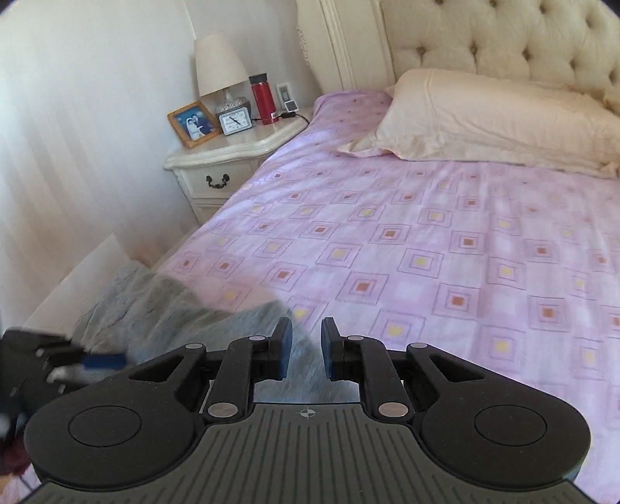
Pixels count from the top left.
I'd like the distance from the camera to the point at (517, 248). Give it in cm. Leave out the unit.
23.7
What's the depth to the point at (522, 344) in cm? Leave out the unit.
16.6
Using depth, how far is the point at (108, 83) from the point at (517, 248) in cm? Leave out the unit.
118.0
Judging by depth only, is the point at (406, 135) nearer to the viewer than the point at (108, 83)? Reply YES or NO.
YES
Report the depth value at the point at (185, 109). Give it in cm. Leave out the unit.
94.2
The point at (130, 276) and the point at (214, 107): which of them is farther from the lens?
point at (214, 107)
